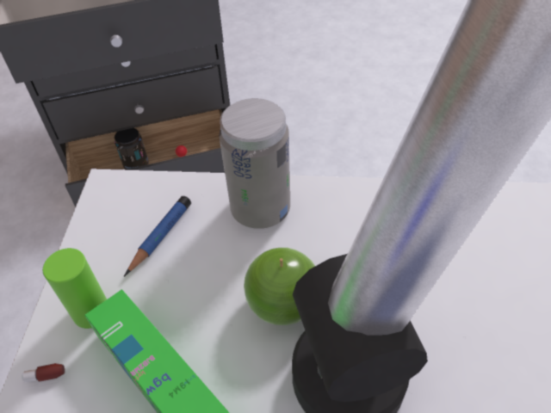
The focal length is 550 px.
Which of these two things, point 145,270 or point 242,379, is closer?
point 242,379

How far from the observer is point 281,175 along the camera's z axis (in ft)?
1.857

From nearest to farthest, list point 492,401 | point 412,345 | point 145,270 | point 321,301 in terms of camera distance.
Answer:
point 412,345 → point 321,301 → point 492,401 → point 145,270

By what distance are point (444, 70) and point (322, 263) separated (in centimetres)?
20.2

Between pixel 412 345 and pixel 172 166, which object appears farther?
pixel 172 166

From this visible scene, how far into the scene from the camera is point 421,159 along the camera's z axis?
0.930ft

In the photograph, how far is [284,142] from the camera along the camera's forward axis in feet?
1.773

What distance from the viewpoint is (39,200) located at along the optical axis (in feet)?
5.861

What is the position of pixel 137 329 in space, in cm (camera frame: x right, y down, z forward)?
(-12.6, 11.2, 49.7)

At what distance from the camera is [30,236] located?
66.54 inches

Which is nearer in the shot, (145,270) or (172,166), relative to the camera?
(145,270)

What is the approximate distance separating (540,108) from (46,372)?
46.5cm

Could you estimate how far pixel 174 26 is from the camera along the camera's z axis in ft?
4.367

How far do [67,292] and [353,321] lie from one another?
268 mm

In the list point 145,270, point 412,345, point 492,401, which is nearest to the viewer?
point 412,345

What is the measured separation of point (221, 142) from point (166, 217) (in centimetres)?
12.7

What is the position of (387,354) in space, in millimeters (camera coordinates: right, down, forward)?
(77, 102, 375)

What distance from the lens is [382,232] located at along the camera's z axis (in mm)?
325

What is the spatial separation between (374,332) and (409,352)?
0.029m

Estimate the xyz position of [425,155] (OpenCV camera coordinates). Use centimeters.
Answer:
(7.7, -2.6, 28.0)

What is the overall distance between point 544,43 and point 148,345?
394mm

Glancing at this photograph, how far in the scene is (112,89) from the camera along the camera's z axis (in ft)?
5.268

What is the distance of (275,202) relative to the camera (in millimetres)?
588
